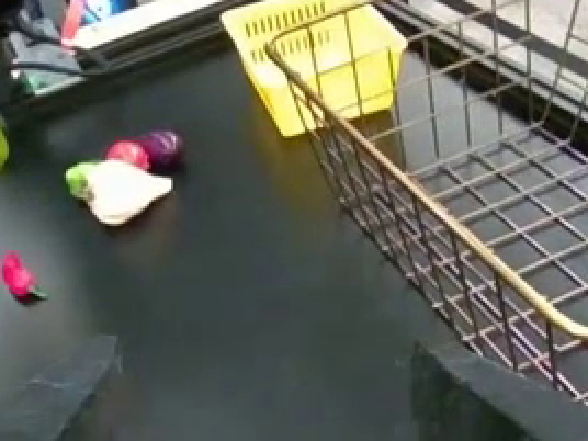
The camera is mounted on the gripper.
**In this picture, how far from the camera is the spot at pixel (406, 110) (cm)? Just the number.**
57.8

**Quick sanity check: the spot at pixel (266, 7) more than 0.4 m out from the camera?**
Yes

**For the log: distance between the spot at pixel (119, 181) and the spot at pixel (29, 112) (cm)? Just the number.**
21.7

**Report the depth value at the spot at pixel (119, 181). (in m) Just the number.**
0.510

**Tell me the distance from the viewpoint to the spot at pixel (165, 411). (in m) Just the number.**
0.377

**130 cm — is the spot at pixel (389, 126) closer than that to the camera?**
Yes

